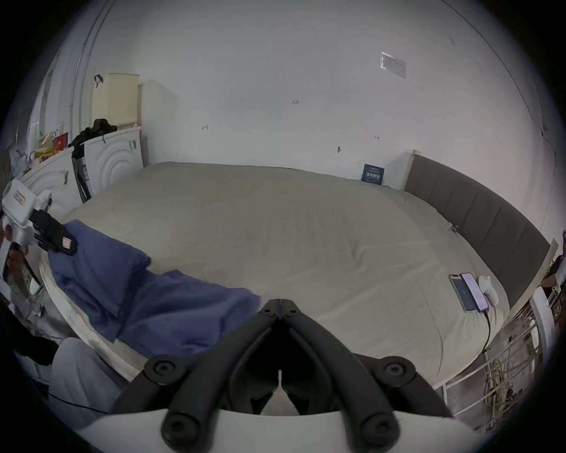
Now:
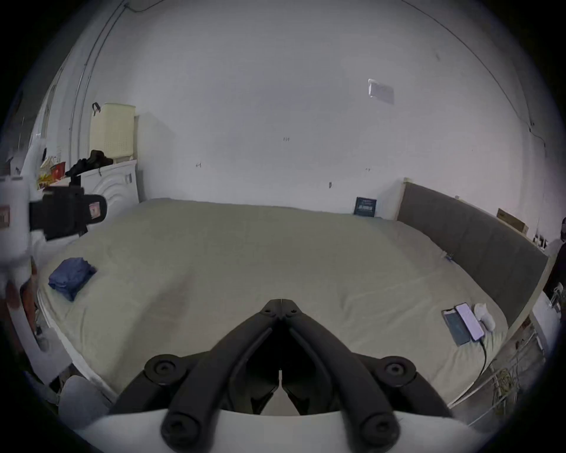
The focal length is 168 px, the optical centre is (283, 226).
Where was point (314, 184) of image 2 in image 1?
[322, 147]
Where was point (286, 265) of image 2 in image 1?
[296, 215]
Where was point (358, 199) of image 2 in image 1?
[366, 166]
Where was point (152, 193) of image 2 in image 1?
[156, 157]
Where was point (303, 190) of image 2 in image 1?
[310, 153]
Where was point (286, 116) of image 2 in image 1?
[296, 79]
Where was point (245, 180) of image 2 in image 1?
[252, 141]
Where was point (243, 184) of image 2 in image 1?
[250, 145]
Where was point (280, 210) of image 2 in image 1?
[287, 170]
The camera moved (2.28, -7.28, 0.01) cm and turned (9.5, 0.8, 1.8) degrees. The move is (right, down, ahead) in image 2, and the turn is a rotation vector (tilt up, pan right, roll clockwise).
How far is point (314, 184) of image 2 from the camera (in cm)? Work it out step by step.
Match in image 1: (322, 147)
Lens distortion: too large to triangulate
Depth by eye ~ 113.3 cm
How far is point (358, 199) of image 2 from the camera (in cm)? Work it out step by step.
Match in image 1: (366, 166)
Lens distortion: too large to triangulate
Depth by eye ~ 116.0 cm
